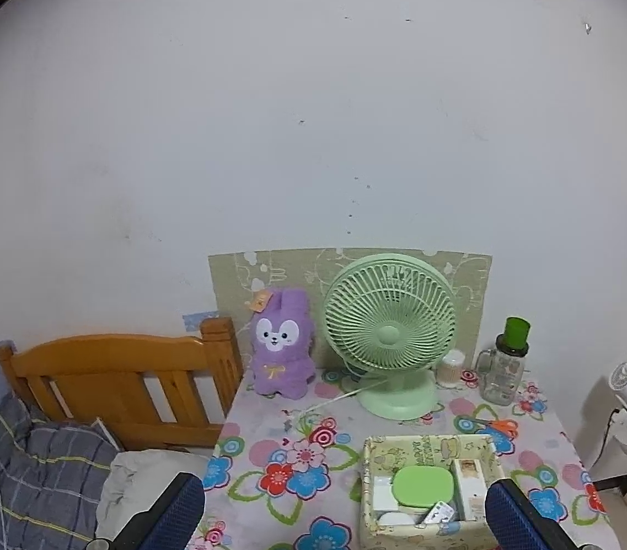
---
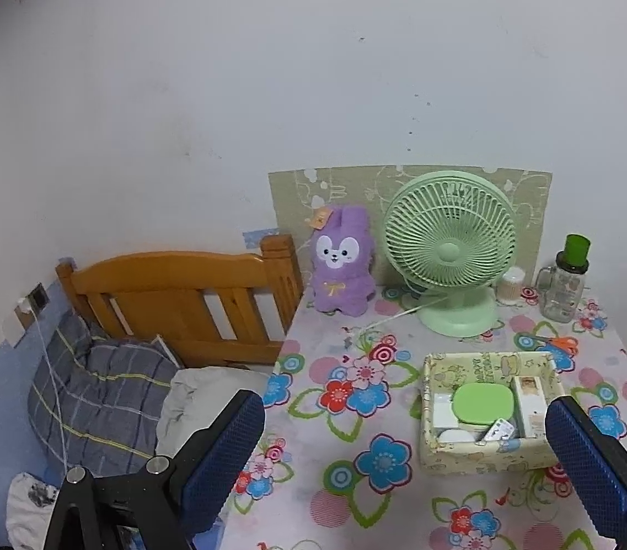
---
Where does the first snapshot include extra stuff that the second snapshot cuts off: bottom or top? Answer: top
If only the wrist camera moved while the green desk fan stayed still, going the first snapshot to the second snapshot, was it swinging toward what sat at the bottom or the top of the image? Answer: the bottom
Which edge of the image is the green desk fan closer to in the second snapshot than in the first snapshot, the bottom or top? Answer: top
